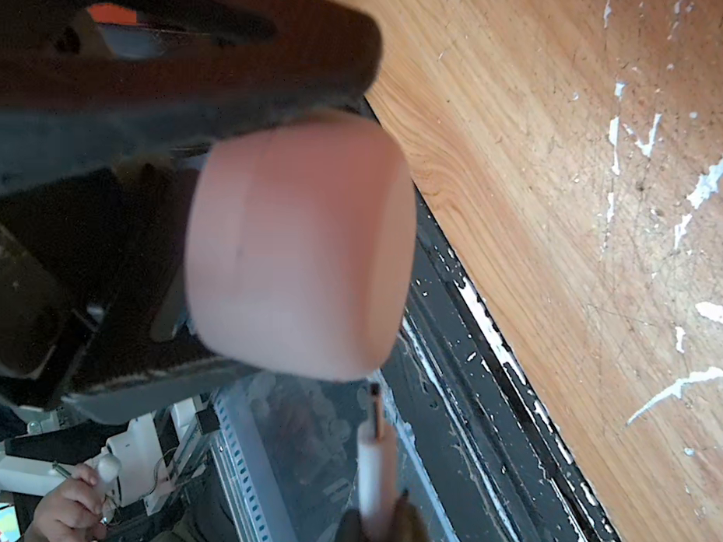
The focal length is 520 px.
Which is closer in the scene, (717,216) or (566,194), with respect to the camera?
(717,216)

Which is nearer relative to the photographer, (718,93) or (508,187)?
(718,93)

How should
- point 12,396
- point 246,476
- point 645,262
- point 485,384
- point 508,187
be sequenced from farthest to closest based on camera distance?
point 246,476
point 485,384
point 508,187
point 645,262
point 12,396

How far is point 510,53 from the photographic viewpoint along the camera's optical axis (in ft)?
0.837

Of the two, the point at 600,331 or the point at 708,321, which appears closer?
the point at 708,321

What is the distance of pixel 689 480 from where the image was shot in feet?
0.728

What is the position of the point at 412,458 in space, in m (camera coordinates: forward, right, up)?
(0.377, 0.037, -0.123)

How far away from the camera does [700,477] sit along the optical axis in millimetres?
218

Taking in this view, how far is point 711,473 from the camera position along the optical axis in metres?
0.214

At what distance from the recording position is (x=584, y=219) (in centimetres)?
23.9

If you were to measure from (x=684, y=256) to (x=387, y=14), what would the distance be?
0.218 meters

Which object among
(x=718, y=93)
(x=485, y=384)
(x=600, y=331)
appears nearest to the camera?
(x=718, y=93)

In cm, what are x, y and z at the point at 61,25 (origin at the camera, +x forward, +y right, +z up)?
(9.7, -5.6, 4.3)

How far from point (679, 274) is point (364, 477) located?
0.600 feet

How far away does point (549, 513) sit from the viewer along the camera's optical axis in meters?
0.290

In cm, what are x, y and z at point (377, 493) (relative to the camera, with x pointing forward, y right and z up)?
(8.3, 0.3, -3.2)

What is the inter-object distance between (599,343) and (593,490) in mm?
72

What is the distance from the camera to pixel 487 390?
312 millimetres

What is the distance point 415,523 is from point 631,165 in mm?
184

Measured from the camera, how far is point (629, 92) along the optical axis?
0.695 feet

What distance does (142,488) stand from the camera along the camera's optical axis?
35.02 inches

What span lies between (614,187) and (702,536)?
143 millimetres

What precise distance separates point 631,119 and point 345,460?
0.352m
